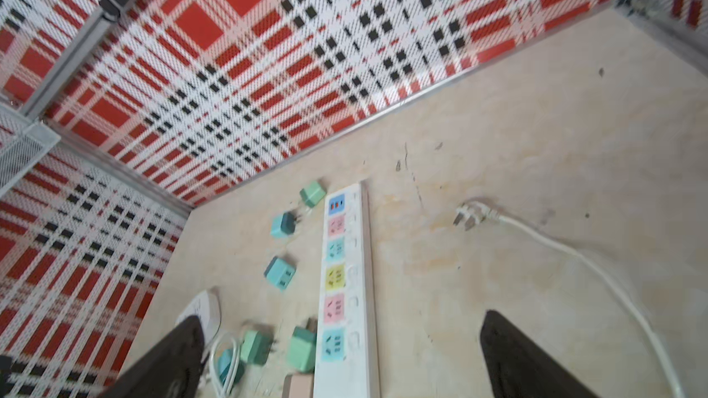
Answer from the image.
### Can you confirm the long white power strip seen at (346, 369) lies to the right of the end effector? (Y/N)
Y

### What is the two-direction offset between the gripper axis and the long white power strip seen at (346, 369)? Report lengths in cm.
1.1 centimetres right and 25.7 centimetres down

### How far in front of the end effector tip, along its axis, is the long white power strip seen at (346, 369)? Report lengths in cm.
13.7 centimetres

